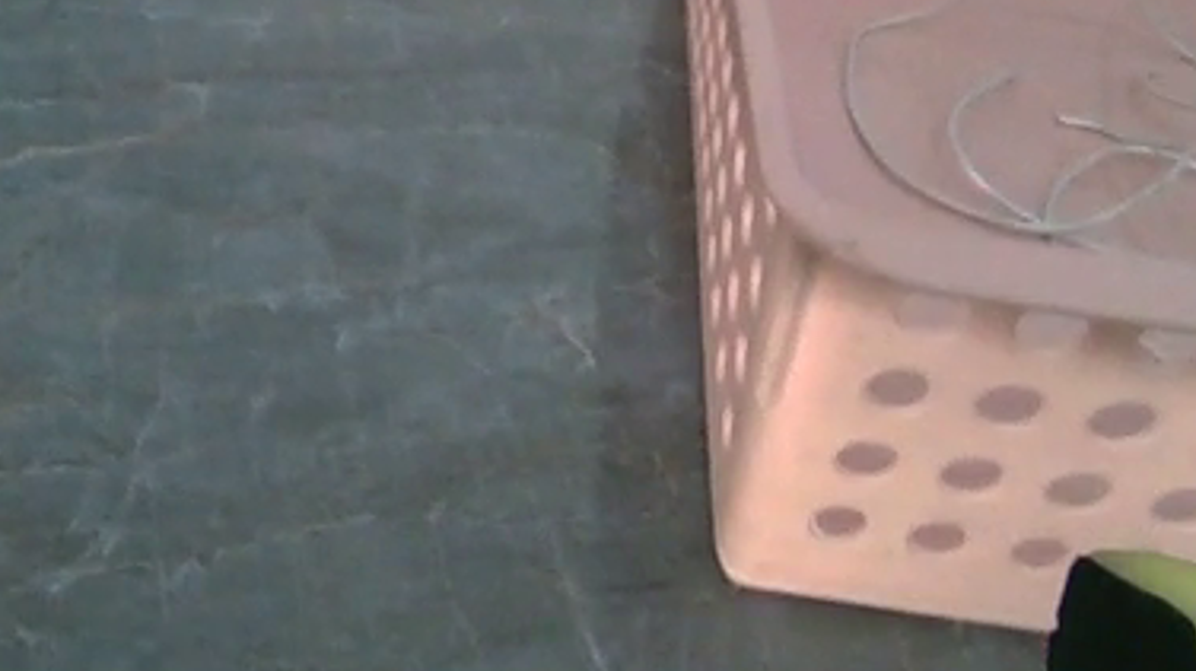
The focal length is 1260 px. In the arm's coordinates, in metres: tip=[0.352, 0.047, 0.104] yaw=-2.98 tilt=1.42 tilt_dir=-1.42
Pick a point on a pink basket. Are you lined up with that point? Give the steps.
Pink basket: pixel (780, 259)
Spot straight below the gripper: below the image
Error right in the image ~ 0.047 m
Error up in the image ~ 0.071 m
Image right, in the arm's axes = (cos(yaw), sin(yaw)) = (cos(-2.98), sin(-2.98)) = (-0.987, -0.161)
Image up, in the arm's axes = (-sin(yaw), cos(yaw)) = (0.161, -0.987)
Move = error right * image right + error up * image up = 0.047 * (-0.987, -0.161) + 0.071 * (0.161, -0.987) = (-0.035, -0.078) m
Goal = tip + move = (0.352, 0.047) + (-0.035, -0.078) = (0.317, -0.031) m
Length of the move = sqrt((-0.035)**2 + (-0.078)**2) = 0.085 m
Lined up (within 0.02 m)? 0.085 >= 0.02, so no
